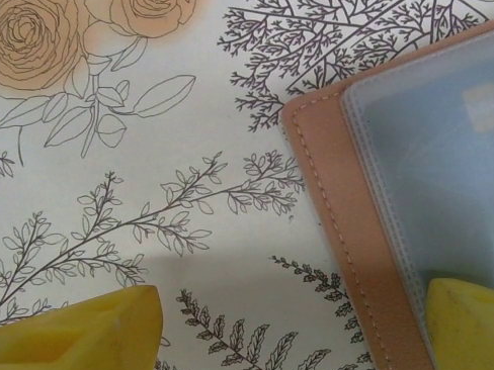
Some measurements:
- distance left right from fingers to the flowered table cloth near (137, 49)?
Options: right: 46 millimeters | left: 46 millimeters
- left: 46 millimeters
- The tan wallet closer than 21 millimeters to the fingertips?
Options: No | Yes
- No
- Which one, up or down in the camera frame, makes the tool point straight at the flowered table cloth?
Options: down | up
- up
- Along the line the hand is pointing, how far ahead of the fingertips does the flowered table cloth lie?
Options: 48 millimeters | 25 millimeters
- 48 millimeters
